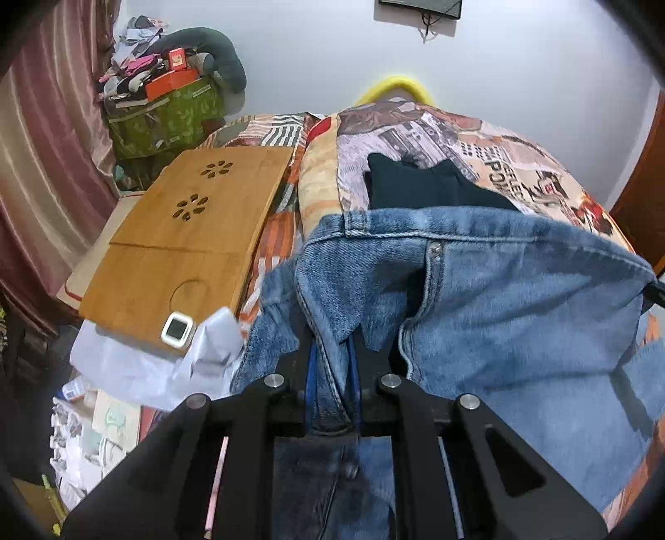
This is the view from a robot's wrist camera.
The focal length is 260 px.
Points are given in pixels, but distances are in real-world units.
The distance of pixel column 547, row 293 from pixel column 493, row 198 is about 222 mm.
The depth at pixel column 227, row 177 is 484 mm.
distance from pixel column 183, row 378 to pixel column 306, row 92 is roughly 1417 mm
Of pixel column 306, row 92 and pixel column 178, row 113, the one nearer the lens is pixel column 178, row 113.
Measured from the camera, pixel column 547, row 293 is 135 mm away.
